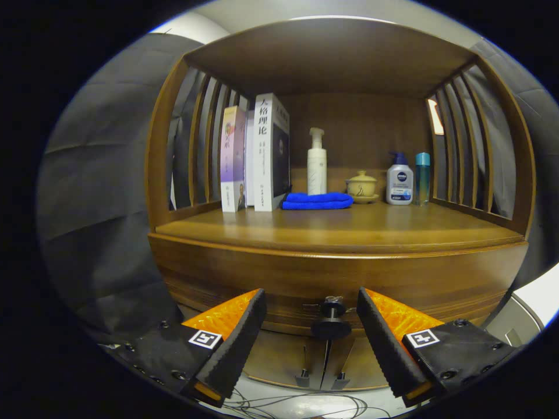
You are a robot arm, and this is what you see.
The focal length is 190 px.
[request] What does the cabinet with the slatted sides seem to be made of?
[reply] It seems to be made of brown, polished wood.
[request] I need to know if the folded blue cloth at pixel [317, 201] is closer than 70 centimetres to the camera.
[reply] yes
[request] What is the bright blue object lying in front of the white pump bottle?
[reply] It looks like a folded blue cloth or towel.
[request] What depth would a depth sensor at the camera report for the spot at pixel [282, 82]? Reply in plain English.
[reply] From the lens, the spot at pixel [282, 82] is about 39.2 centimetres away.
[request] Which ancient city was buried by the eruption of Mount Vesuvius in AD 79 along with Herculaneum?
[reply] Pompeii
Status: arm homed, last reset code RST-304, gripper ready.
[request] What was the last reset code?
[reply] RST-304
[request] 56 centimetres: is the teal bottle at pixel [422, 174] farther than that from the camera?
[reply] no
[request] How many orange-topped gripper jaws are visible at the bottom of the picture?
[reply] Two
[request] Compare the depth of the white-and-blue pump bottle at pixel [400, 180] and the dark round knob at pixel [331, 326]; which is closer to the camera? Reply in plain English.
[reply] For the white-and-blue pump bottle at pixel [400, 180] versus the dark round knob at pixel [331, 326], closer to the camera is the dark round knob.
